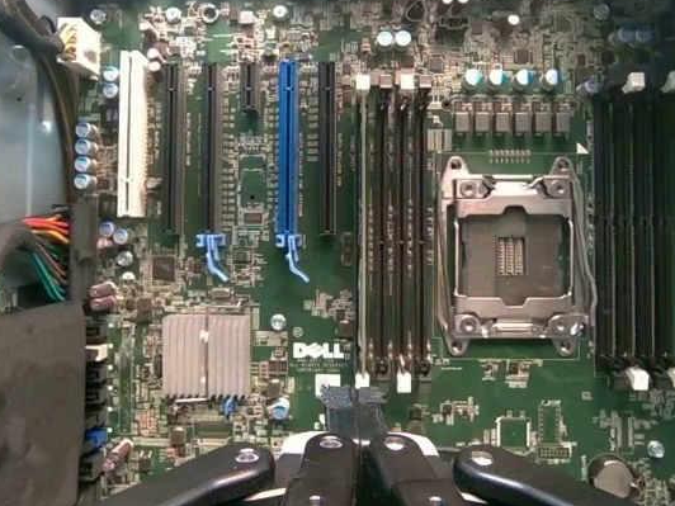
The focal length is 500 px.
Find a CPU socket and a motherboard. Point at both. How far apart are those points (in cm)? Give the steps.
CPU socket: pixel (514, 277), depth ≈ 25.9 cm
Motherboard: pixel (401, 185), depth ≈ 26.3 cm
Difference in the image plane ≈ 7.5 cm
Depth difference = 26.3 - 25.9 = 0.4 cm
Distance = sqrt(difference in the image plane^2 + depth difference^2) = sqrt(7.5^2 + 0.4^2) = 7.5 cm
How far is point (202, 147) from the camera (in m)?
0.262
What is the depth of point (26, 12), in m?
0.221
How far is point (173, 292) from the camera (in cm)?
26.6
